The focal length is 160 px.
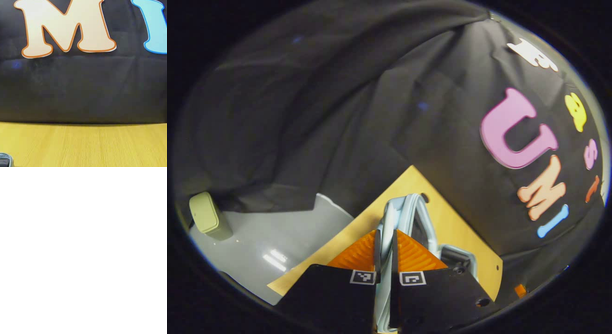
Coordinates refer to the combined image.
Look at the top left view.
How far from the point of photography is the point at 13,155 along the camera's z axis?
1.493ft

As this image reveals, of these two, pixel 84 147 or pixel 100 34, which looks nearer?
pixel 84 147

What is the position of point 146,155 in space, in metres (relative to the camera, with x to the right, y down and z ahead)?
(0.250, 0.269, 0.481)

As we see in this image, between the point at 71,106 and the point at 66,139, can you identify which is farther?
the point at 71,106

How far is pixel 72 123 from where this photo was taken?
0.708 metres

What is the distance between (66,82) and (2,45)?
0.324 meters

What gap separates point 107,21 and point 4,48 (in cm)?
44.9

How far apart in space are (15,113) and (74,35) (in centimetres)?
48.0

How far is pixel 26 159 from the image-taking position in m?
0.445

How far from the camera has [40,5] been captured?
578 millimetres

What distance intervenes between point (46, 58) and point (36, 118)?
317 millimetres

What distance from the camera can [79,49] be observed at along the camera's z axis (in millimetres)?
618

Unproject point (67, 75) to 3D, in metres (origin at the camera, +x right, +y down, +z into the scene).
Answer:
(-0.062, -0.038, 0.638)

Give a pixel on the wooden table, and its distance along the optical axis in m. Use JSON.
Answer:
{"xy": [112, 163], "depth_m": 0.449}

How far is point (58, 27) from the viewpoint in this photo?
597mm

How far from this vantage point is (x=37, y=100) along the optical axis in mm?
659

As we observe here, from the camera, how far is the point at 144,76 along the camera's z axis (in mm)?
659
